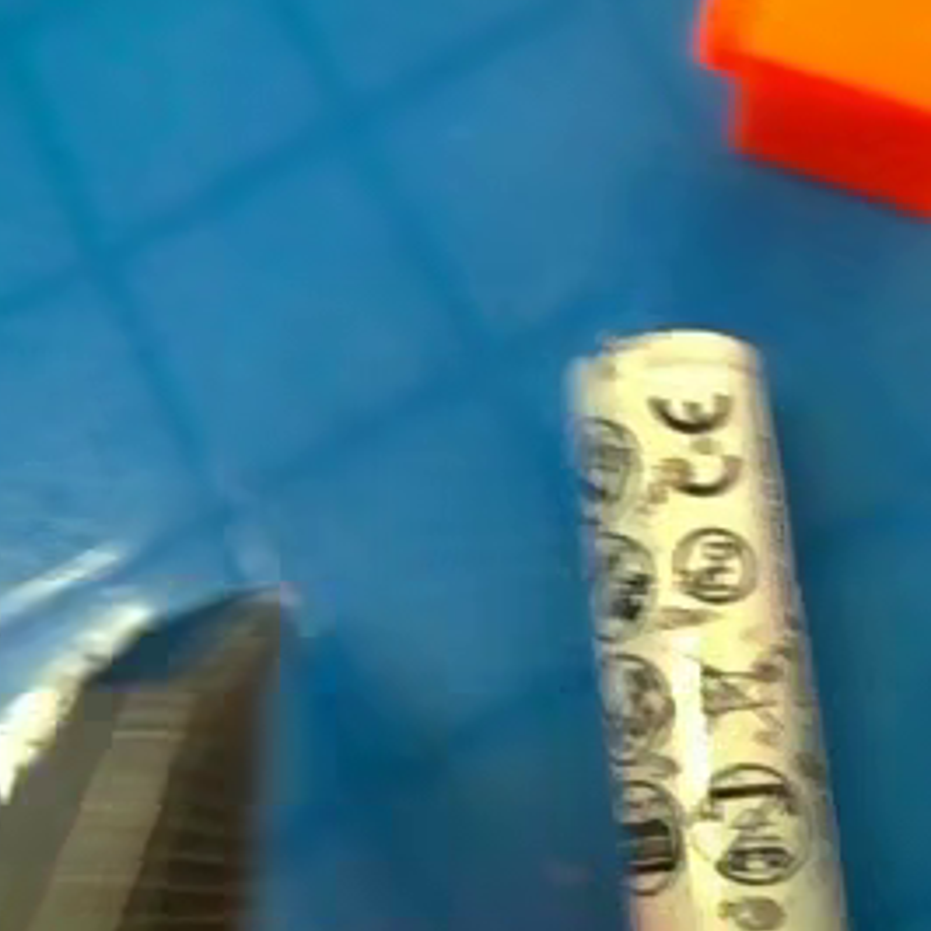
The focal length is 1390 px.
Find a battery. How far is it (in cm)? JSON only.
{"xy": [694, 575], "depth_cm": 10.6}
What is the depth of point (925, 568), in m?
0.116
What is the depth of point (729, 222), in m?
0.127
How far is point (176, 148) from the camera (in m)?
0.135
